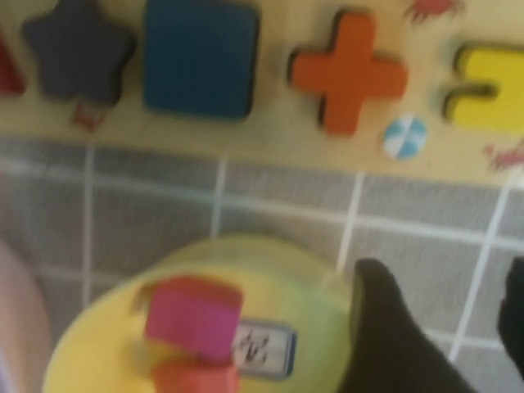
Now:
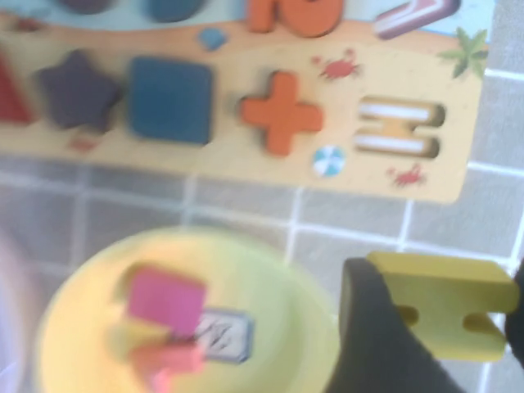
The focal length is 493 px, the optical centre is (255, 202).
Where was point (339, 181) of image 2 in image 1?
[416, 164]
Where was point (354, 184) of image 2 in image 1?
[435, 167]
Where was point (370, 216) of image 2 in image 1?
[453, 204]
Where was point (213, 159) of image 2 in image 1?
[250, 138]
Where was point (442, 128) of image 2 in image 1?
out of view
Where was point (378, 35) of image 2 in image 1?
out of view
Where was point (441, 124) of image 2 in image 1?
out of view
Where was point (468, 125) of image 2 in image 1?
out of view
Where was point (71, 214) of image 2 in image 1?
[80, 204]
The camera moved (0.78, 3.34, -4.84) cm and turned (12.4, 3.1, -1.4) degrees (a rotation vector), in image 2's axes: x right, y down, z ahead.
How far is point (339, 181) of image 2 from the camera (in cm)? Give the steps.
Match in image 1: (416, 164)
Lens distortion: small
Corrected for the turn = (416, 164) rotated by (-12.4, -3.1, 1.4) degrees = (388, 275)
Shift in y = 275 - 181 = 94 px
Pixels from centre = 275 - 202 = 73 px
Depth = (focal length × move down - pixels from centre × move ahead) / shift = (493 × 3.34 - 73 × (-4.84)) / 94 = (1646.62 - (-353.32)) / 94 = 1999.94 / 94 = 21.3 cm
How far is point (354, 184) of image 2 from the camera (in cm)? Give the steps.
Match in image 1: (435, 167)
Lens distortion: small
Corrected for the turn = (435, 167) rotated by (-12.4, -3.1, 1.4) degrees = (406, 278)
Shift in y = 278 - 184 = 94 px
Pixels from centre = 278 - 202 = 76 px
Depth = (focal length × move down - pixels from centre × move ahead) / shift = (493 × 3.34 - 76 × (-4.84)) / 94 = (1646.62 - (-367.84)) / 94 = 2014.46 / 94 = 21.4 cm
